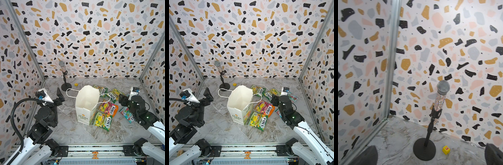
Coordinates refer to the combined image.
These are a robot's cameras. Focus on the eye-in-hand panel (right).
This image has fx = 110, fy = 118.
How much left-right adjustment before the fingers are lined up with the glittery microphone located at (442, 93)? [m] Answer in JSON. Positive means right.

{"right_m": 0.048}

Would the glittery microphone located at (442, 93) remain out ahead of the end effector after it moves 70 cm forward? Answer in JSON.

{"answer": false}

